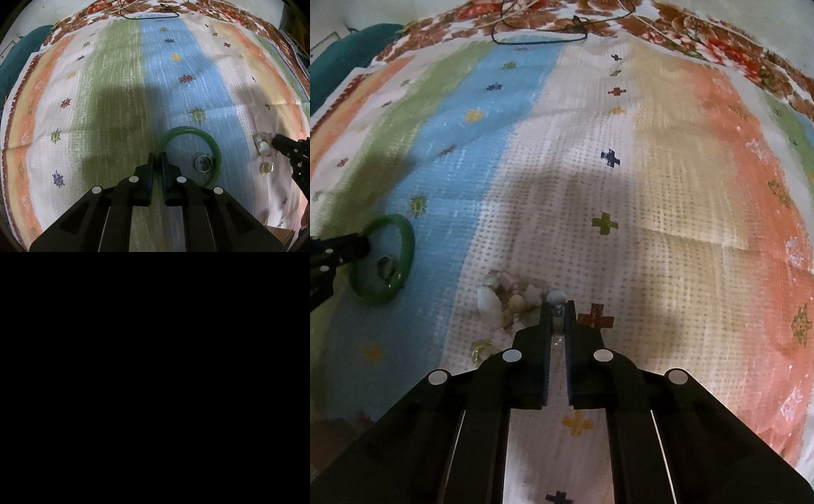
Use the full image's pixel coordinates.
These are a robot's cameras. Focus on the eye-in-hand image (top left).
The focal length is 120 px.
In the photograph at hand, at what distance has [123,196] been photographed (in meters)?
0.058

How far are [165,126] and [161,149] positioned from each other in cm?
2.6

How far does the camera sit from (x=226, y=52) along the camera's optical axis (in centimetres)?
18.1

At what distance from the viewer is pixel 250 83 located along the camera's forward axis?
5.87 inches

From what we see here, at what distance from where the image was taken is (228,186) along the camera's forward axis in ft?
0.344

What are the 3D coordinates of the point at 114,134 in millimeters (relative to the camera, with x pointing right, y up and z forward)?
(-47, -7, 127)

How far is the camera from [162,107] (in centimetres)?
13.8

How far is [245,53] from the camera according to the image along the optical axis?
0.194 m

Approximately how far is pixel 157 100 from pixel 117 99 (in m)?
0.051

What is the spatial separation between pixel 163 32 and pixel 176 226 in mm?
334

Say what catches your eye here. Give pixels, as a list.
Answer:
- dark cord [151, 18]
- green bangle [211, 141]
- small gold ring [266, 167]

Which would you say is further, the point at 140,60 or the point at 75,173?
the point at 140,60

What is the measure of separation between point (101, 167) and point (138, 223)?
7.1 cm

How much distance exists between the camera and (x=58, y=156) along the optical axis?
11.2 centimetres

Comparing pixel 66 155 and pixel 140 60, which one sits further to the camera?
pixel 140 60

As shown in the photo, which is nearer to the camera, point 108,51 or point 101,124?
point 101,124

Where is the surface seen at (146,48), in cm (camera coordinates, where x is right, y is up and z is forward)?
(-1.9, 14.4, 18.1)

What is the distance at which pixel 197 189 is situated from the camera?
0.064 metres
